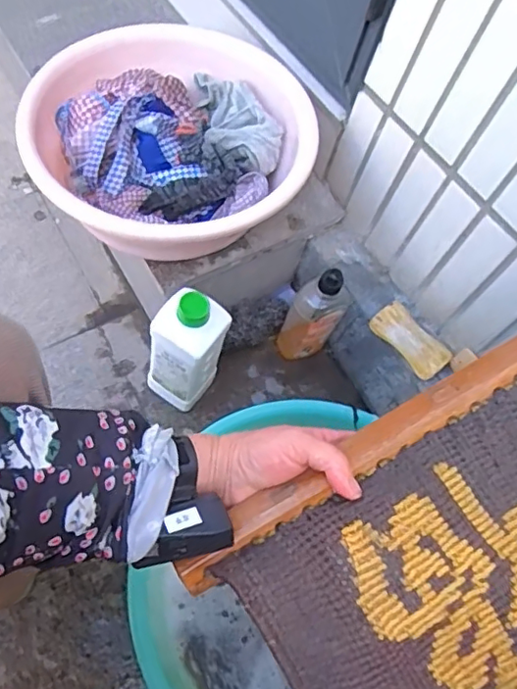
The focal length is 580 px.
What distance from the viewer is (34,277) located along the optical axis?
93.2 cm

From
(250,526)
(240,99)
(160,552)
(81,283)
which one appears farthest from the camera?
(81,283)

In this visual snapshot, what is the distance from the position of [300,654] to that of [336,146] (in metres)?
0.652

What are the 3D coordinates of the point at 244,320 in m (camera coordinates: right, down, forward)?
(-0.025, -0.037, 0.905)

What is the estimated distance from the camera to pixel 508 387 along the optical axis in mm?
473

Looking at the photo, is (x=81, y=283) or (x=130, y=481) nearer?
(x=130, y=481)

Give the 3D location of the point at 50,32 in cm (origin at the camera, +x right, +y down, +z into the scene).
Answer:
(-37.1, -55.6, 98.2)

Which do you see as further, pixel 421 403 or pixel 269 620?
pixel 421 403

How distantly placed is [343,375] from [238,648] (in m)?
0.431

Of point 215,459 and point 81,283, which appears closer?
point 215,459

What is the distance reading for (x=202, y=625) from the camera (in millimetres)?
730

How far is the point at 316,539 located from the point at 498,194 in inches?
17.30

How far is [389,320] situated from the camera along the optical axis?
0.820 meters

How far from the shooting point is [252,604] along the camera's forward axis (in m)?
0.406

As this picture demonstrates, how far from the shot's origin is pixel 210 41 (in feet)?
2.642

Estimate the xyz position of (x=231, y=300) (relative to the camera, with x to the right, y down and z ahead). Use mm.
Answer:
(-47, -69, 907)

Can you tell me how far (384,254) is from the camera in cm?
86.2

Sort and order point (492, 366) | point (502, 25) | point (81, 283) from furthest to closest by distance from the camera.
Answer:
1. point (81, 283)
2. point (502, 25)
3. point (492, 366)

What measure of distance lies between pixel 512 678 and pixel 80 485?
31.2 centimetres

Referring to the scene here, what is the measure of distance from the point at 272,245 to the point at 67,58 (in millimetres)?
374

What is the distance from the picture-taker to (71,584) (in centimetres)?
74.7

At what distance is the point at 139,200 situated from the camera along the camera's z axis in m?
0.741

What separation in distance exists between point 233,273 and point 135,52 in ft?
1.108
